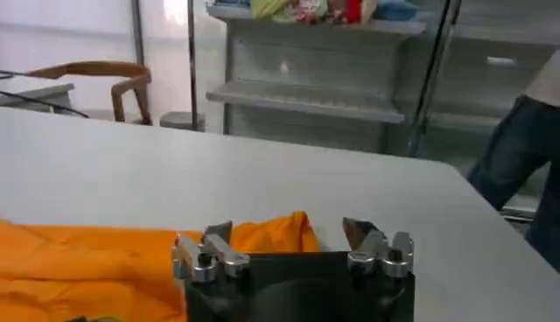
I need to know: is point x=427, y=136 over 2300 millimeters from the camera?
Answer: Nope
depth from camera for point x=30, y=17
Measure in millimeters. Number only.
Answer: 1969
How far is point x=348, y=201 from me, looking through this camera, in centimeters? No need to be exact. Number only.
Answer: 44
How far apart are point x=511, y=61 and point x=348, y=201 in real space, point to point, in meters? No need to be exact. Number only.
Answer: 1.01
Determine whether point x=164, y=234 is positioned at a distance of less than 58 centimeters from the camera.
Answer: Yep
